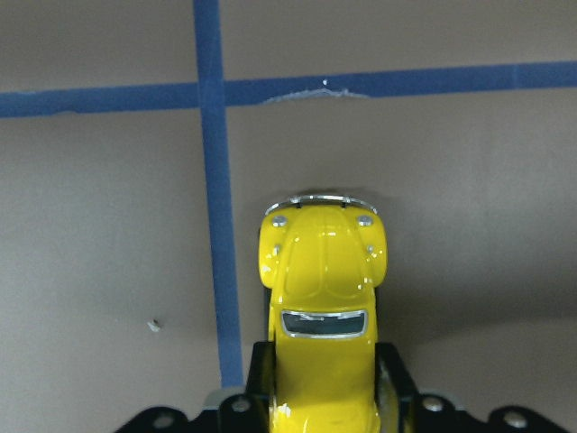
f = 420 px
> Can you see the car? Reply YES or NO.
YES
